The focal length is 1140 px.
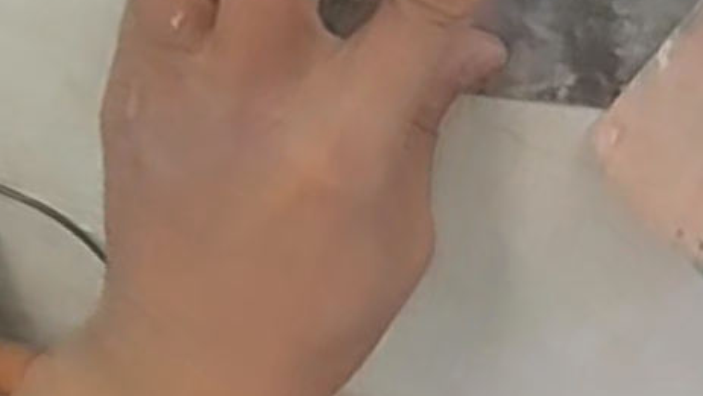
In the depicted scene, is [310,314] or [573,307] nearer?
[310,314]

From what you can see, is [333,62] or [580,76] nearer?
[333,62]

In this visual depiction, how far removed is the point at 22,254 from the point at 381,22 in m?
0.24

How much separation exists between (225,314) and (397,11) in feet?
0.28

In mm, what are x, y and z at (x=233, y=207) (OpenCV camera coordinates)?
(-29, 2, 276)

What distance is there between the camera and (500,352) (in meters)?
0.39

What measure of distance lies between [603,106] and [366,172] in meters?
0.07

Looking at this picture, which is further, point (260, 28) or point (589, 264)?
point (589, 264)

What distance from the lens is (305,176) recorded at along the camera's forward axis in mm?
270

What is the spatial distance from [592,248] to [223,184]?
125 mm

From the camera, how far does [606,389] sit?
0.39m

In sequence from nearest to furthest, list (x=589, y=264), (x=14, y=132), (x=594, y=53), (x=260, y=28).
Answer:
(x=260, y=28), (x=594, y=53), (x=589, y=264), (x=14, y=132)

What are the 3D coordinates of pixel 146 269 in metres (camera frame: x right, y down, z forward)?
(-0.052, 0.018, 0.291)

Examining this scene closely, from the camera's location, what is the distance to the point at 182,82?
0.28m

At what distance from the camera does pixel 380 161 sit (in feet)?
0.91

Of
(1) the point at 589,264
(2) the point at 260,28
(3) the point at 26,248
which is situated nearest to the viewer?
(2) the point at 260,28

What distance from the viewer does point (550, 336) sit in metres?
0.38

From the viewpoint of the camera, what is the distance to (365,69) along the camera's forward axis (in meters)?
0.27

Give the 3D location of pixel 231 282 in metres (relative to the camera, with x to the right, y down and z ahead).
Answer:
(-0.030, 0.021, 0.283)

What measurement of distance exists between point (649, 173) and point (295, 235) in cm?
9.5

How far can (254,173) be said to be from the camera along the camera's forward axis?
0.27m

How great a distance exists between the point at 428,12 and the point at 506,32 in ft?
0.13

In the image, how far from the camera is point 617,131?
0.30 m
